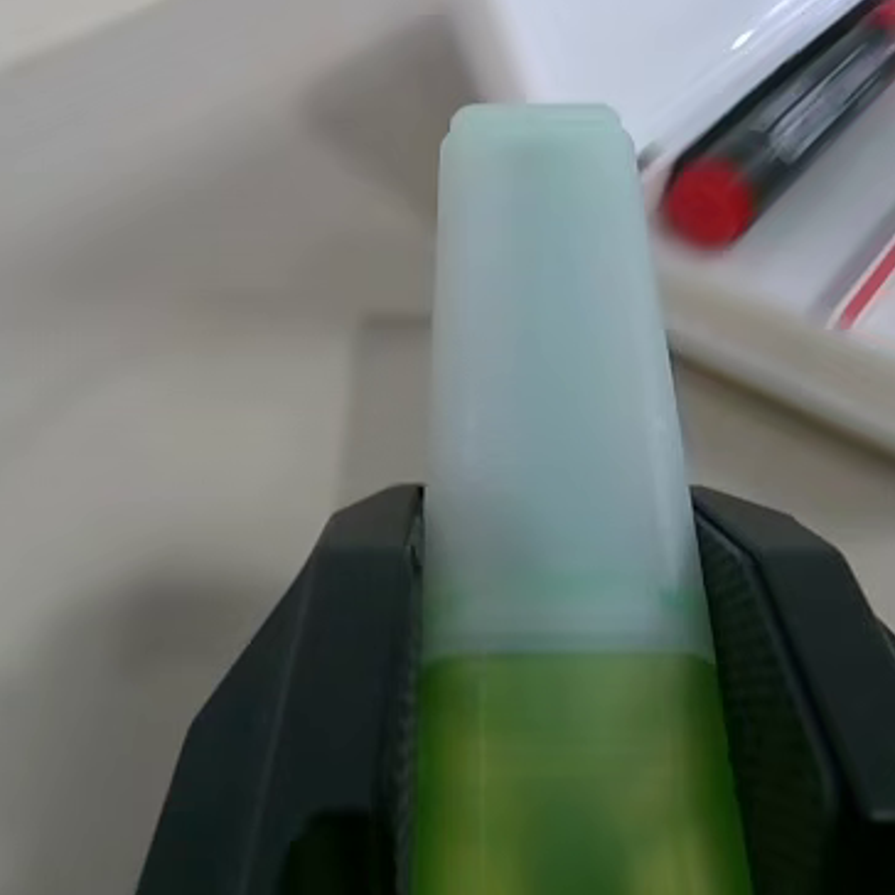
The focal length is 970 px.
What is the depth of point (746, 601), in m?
0.077
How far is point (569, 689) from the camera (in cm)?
8.1
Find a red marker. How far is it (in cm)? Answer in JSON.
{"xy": [741, 170], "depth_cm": 17.8}
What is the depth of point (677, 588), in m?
0.087
